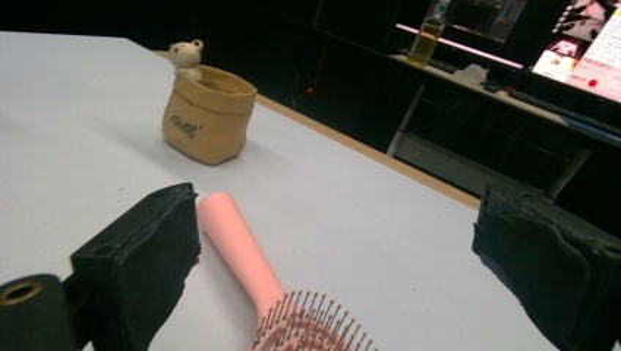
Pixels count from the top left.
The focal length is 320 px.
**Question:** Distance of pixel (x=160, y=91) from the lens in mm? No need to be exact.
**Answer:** 440

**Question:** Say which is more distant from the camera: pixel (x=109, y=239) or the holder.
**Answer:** holder

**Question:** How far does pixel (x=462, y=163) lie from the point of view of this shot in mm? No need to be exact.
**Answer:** 1649

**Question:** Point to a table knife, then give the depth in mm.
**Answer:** Not visible.

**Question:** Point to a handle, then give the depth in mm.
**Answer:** (x=236, y=247), 200 millimeters

